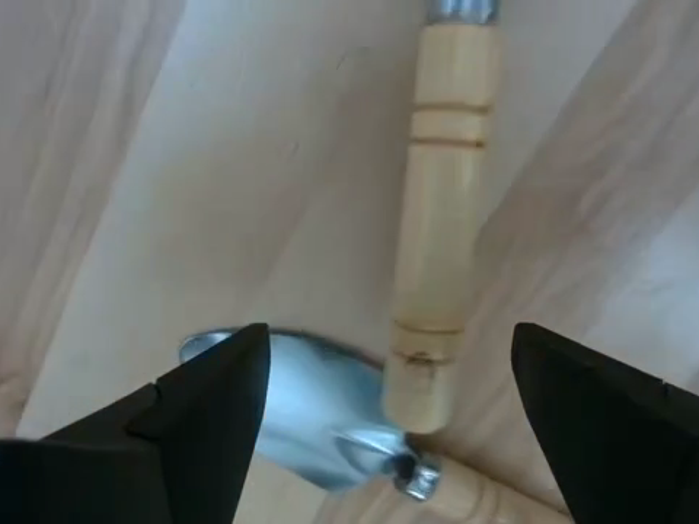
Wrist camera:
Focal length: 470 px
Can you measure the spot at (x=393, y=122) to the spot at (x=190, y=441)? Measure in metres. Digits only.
0.100
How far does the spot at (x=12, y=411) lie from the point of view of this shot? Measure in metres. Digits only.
0.143
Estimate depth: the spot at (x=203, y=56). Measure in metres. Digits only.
0.121
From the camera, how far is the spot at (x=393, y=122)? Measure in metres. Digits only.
0.133
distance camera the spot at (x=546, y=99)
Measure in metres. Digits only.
0.137
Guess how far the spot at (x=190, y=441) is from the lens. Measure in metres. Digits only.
0.066
